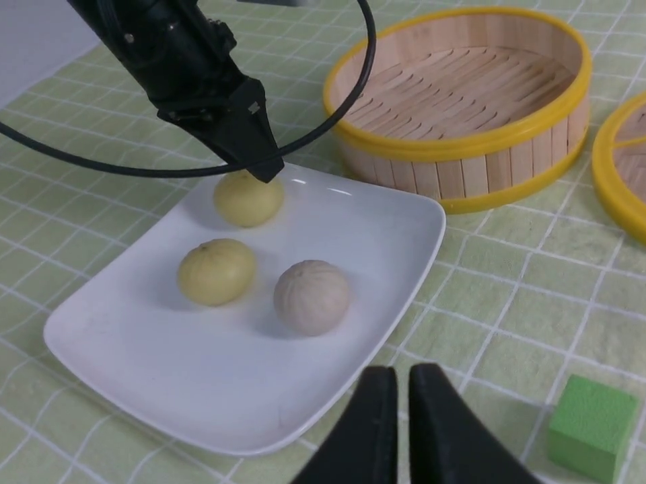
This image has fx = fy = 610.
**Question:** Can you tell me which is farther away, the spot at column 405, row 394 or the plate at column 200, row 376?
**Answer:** The plate at column 200, row 376 is the farther one.

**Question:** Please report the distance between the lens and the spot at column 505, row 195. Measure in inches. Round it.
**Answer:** That's 18 inches.

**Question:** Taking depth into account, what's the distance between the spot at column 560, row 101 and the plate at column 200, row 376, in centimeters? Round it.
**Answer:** Roughly 32 centimeters.

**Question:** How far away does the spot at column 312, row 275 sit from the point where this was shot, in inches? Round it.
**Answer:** I'd say 16 inches.

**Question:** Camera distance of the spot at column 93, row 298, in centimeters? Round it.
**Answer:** The depth is 48 centimeters.

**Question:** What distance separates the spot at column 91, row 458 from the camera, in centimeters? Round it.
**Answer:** Around 39 centimeters.

